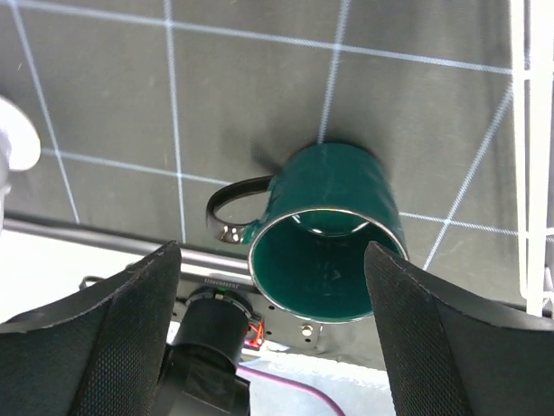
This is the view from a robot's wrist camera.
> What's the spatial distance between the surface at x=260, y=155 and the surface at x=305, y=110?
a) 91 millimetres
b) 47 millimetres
b)
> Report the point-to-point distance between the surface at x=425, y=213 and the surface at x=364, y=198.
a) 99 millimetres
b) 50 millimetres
a)
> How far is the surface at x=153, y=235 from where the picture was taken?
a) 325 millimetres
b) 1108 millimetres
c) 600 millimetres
a)
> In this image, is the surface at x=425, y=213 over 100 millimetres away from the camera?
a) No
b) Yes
b)
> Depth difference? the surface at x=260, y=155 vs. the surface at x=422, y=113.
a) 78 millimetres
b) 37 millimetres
b)
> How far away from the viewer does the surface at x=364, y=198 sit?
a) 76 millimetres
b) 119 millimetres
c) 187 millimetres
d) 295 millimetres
c)
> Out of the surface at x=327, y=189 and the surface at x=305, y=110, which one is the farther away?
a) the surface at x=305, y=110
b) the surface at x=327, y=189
a)
